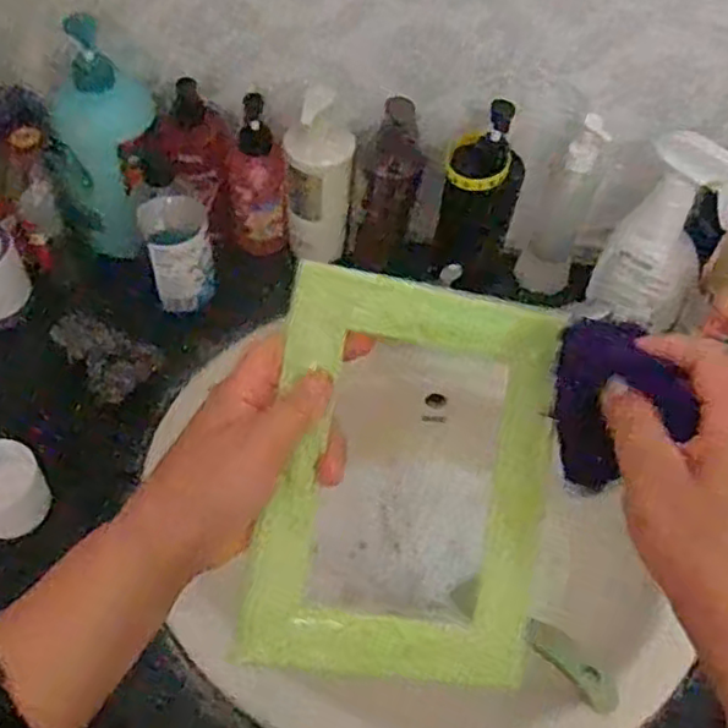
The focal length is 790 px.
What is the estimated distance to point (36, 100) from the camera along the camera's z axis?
2.401 feet

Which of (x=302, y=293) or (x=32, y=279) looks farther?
(x=32, y=279)

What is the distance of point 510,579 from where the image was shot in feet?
1.408

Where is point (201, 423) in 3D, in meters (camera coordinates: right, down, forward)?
(-0.077, 0.028, 0.377)

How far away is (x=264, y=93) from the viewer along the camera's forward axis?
0.744 metres

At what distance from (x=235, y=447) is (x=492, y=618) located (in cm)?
16.8

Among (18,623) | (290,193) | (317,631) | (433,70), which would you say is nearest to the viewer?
(18,623)

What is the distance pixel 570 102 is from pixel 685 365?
17.15 inches

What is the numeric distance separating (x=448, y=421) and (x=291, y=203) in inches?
10.62

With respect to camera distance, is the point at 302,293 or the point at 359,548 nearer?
the point at 302,293

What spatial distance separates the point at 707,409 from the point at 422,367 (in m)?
0.435

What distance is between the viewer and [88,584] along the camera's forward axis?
14.08 inches

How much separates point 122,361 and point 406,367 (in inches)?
10.55

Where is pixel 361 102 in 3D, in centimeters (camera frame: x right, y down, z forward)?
(-0.2, -24.3, 73.8)

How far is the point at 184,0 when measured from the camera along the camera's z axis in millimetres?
699

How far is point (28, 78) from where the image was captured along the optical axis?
783 mm

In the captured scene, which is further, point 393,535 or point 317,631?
point 393,535

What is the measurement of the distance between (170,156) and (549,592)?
548 mm

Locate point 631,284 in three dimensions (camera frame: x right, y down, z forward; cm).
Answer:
(26.2, -7.8, 77.8)

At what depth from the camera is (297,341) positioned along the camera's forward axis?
0.407m

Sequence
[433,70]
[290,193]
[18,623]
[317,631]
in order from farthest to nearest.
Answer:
[290,193] → [433,70] → [317,631] → [18,623]

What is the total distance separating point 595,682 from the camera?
1.968ft

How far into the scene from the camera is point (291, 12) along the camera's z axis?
697mm
